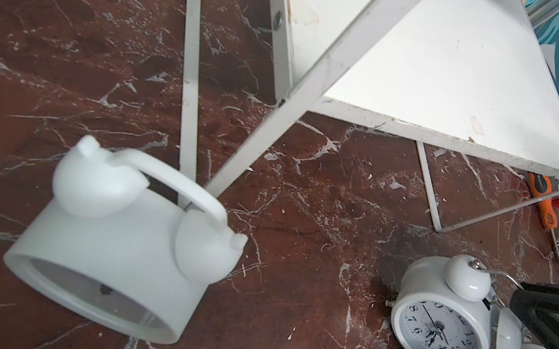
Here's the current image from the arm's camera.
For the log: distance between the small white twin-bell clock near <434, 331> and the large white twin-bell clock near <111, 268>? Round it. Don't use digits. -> Ten inches
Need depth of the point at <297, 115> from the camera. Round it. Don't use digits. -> Six inches
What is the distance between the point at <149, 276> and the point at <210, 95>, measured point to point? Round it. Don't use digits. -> Seven inches
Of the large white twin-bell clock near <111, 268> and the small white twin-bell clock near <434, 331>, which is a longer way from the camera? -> The small white twin-bell clock
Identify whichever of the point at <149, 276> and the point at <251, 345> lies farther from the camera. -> The point at <251, 345>
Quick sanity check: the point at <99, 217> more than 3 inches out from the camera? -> Yes
